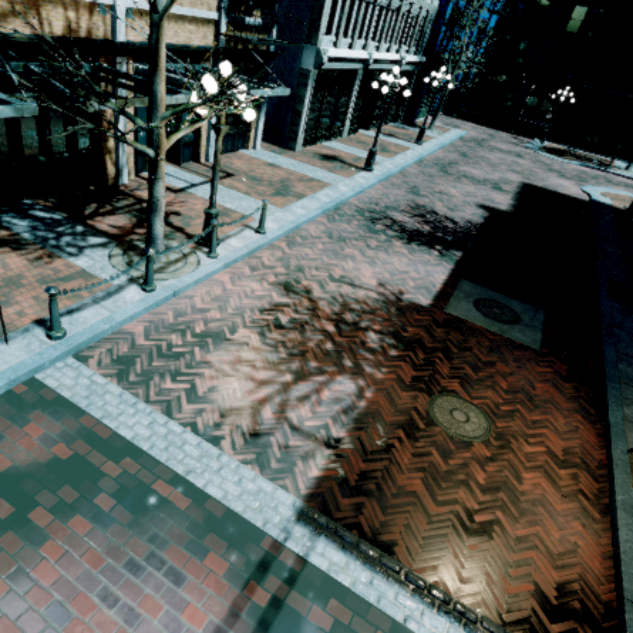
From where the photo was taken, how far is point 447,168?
2264 centimetres

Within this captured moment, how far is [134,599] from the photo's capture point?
4.15m

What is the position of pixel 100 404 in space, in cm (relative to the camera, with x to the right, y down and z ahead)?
(-299, 122, 597)

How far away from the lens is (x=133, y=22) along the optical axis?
10.8 m

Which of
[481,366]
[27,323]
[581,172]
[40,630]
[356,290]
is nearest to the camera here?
[40,630]

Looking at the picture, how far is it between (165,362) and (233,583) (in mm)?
3554

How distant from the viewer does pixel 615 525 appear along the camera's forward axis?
635cm

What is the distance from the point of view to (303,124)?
18732 mm

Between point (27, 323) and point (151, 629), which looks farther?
point (27, 323)

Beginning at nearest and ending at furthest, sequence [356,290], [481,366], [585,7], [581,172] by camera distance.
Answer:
[481,366] → [356,290] → [581,172] → [585,7]

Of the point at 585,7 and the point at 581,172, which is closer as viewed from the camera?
the point at 581,172

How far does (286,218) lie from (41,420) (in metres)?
8.67

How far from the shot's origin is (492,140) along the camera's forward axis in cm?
3281

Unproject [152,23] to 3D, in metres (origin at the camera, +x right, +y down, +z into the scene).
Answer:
(-2.50, -4.43, 6.82)

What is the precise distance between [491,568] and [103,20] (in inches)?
501

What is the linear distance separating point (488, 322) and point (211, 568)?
318 inches

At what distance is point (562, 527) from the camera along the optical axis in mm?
6229

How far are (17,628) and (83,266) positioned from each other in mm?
6296

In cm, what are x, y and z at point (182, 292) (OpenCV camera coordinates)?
(-264, -47, 871)

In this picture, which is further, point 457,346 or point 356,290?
point 356,290

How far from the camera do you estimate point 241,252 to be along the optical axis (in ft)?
34.0

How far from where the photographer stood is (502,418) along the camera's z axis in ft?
25.6

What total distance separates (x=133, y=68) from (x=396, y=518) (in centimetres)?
1184
